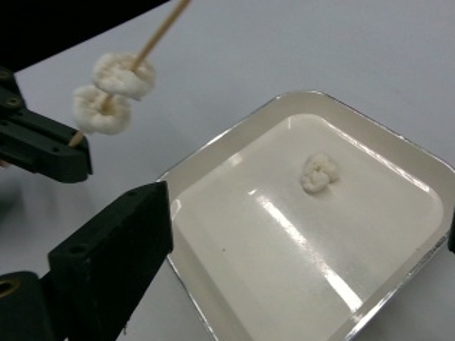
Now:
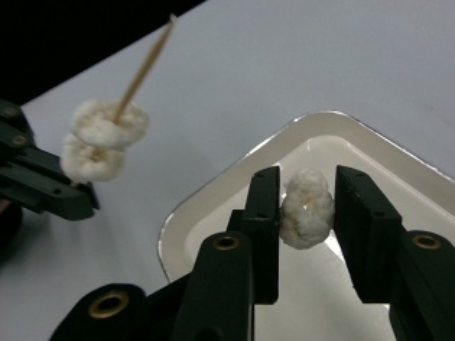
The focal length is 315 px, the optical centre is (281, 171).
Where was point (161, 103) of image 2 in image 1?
hidden
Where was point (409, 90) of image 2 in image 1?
[377, 76]
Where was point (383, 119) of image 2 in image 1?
[355, 100]
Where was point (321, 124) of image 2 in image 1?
[299, 104]
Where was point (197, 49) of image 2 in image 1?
[174, 38]
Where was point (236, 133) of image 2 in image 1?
[217, 113]
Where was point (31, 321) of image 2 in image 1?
hidden
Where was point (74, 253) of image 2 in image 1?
[51, 227]
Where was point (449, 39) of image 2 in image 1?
[412, 35]
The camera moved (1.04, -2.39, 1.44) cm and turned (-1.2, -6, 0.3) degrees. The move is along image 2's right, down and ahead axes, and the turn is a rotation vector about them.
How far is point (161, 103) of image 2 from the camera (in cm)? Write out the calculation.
Match in image 1: hidden, so can't triangulate
Depth ≈ 32.5 cm
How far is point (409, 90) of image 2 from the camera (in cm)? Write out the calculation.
Match in image 1: (377, 76)
Lens distortion: small
With the camera's turn undone = (377, 76) rotated by (1.2, 6, -0.3) degrees = (415, 64)
Parallax in y = 64 - 90 = -26 px
Pixels from centre = 64 - 171 = -107 px
Depth = (focal length × move down - pixels from centre × move ahead) / parallax = (315 × (-2.39) - (-107) × 1.44) / (-26) = (-752.85 - (-154.08)) / (-26) = -598.77 / (-26) = 23.0 cm
